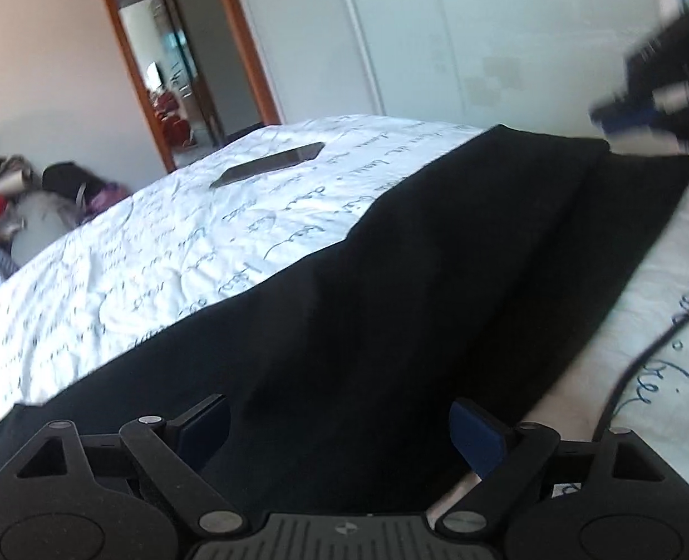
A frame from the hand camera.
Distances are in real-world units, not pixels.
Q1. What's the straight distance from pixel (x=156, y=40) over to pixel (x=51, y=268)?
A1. They're about 405.9 centimetres apart.

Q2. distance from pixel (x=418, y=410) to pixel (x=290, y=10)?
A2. About 132.4 centimetres.

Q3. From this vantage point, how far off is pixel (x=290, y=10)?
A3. 110.3 centimetres.

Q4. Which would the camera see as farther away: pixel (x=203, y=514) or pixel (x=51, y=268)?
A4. Pixel (x=51, y=268) is further.

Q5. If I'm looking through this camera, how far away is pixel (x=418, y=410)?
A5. 15.0 centimetres, roughly.

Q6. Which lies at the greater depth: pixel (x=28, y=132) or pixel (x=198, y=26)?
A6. Pixel (x=198, y=26), I'd say.

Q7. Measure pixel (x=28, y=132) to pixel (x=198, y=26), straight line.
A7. Just about 228.9 centimetres.

